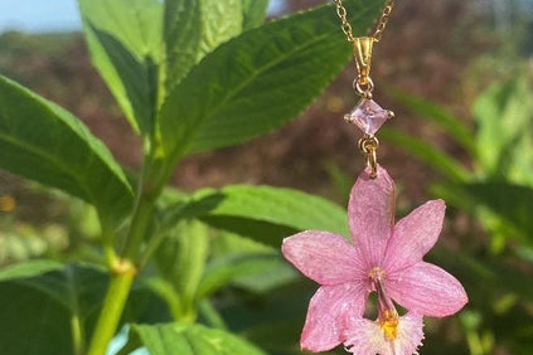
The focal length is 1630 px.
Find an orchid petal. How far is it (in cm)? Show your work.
Position in the image: (372, 215)
Endpoints: (368, 270), (378, 166)
Size in pixels = sqrt((378 - 368)^2 + (270 - 166)^2) = 104 px
Actual size ≈ 1.5 cm
Depth = focal length * actual size / size in pixels = 1630 * 1.5 / 104 = 23.5 cm
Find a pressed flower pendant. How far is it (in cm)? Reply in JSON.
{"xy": [376, 271], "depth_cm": 24.6}
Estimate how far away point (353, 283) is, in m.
0.245
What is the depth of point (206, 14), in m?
0.310
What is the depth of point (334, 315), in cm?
24.2
